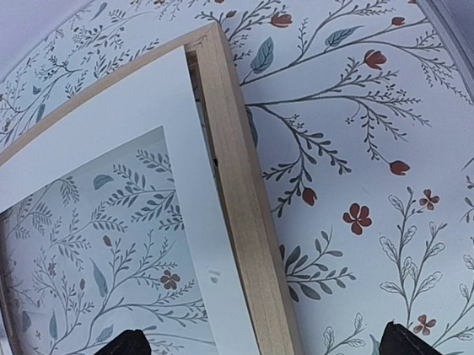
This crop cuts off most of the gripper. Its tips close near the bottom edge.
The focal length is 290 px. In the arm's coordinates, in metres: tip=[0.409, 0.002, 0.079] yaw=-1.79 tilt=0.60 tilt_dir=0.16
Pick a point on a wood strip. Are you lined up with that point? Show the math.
Wood strip: pixel (254, 239)
Going straight down, the gripper lands at: (284, 312)
Gap right in the image ~ -0.016 m
Gap up in the image ~ 0.038 m
Image right, in the arm's axes = (cos(yaw), sin(yaw)) = (cos(-1.79), sin(-1.79)) = (-0.217, -0.976)
Image up, in the arm's axes = (-sin(yaw), cos(yaw)) = (0.976, -0.217)
Move = gap right * image right + gap up * image up = -0.016 * (-0.217, -0.976) + 0.038 * (0.976, -0.217) = (0.041, 0.007) m
Target = tip + move = (0.409, 0.002) + (0.041, 0.007) = (0.450, 0.009) m
Distance to move = sqrt(0.041**2 + 0.007**2) = 0.042 m
Lined up (within 0.02 m)? 0.042 >= 0.02, so no
